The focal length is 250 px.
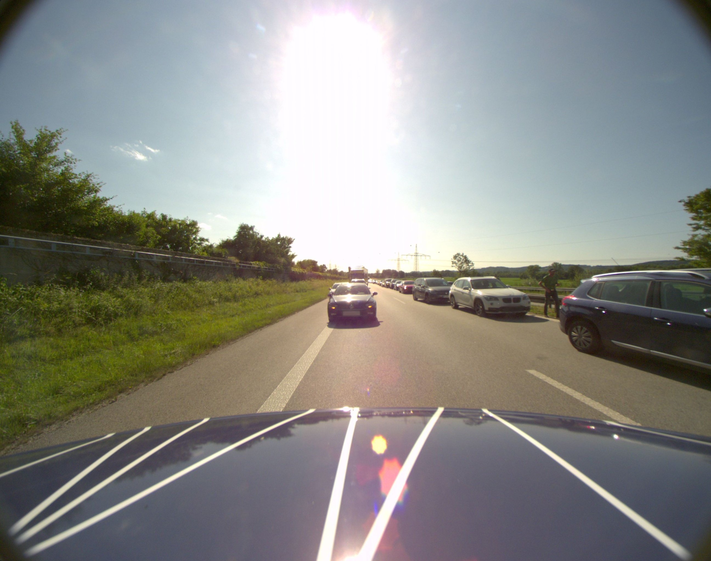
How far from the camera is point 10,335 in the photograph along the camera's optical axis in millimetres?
5239

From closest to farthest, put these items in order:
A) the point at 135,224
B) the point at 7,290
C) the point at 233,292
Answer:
the point at 7,290 → the point at 135,224 → the point at 233,292

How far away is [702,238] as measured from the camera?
58.0 feet

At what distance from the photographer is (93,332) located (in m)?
6.56

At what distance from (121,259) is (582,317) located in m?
13.7

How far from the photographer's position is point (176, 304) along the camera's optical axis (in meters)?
9.93

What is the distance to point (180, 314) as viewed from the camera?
9.68 metres

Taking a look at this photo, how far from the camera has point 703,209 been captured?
17.3m

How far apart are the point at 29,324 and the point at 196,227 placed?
10.4 m

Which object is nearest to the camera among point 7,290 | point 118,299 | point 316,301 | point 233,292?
point 7,290

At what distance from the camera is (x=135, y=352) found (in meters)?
6.39

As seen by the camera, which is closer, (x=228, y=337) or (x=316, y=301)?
(x=228, y=337)

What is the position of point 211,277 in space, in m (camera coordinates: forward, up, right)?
(14.56, 0.37, -8.48)

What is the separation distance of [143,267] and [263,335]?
633 centimetres

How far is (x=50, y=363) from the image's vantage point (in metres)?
4.98

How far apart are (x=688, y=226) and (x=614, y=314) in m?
25.7

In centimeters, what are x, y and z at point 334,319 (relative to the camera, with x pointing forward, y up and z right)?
(877, -128, -78)

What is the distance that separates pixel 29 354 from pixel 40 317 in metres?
1.31

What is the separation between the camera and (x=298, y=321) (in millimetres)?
10695

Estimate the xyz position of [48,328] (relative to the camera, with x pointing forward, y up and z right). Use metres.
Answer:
(5.88, -1.05, -7.26)

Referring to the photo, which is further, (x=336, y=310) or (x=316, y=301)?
(x=316, y=301)

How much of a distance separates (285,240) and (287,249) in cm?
121

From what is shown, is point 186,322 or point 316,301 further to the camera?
point 316,301
